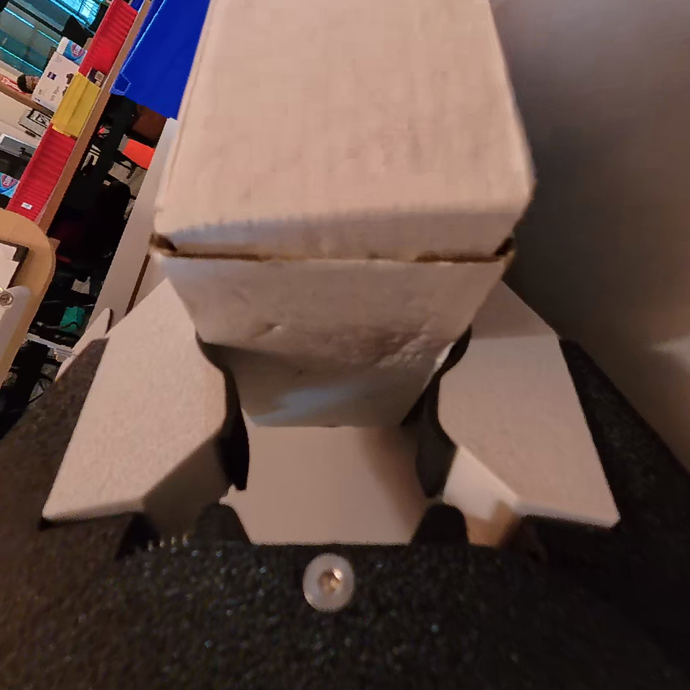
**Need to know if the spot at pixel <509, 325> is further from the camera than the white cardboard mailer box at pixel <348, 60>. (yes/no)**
yes

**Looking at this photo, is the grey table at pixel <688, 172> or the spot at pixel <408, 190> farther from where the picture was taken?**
grey table at pixel <688, 172>

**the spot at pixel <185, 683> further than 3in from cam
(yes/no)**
no

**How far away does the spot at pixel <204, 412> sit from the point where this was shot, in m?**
0.077

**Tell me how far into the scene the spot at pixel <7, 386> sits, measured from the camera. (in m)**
1.420

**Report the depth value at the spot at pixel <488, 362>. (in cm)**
8.8

